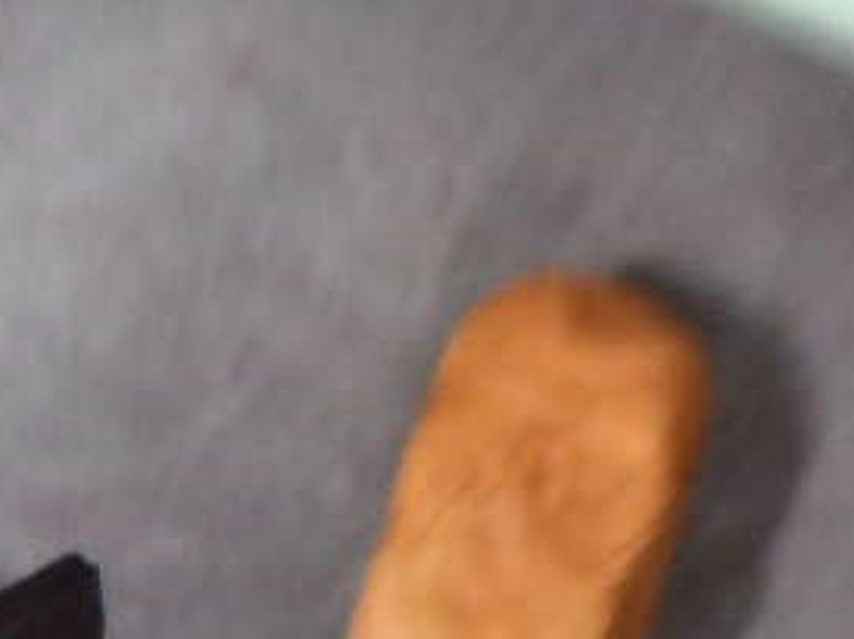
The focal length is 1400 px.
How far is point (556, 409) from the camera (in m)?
0.248
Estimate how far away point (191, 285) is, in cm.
33.1
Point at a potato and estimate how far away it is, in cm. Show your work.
Position in the image: (518, 568)
Edge pixels: (397, 484), (664, 567)
Span in the image = √((664 - 397)² + (567 - 484)²) = 280 px
Physical span ≈ 5.0 cm
Distance = focal length × physical span / span in the image = 1400 × 5.0 / 280 = 25.0 cm
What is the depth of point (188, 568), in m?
0.316
